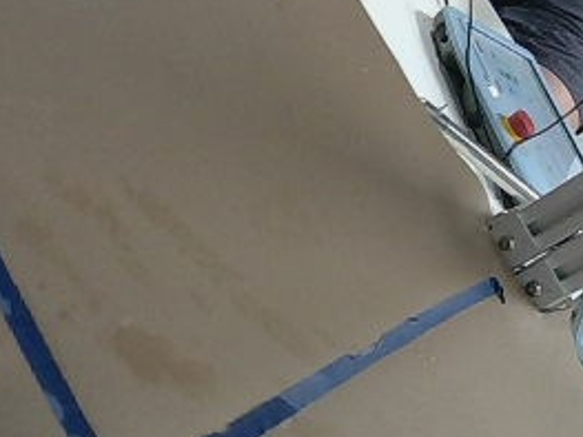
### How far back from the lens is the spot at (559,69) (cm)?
142.8 cm, roughly.

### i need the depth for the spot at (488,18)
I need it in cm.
Estimated at 130.0 cm.

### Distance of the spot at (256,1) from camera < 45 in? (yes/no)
Yes

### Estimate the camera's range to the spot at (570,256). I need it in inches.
It's about 24.1 in away.

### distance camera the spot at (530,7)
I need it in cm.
Looks like 152.5 cm.

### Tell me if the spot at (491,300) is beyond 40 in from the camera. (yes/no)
No

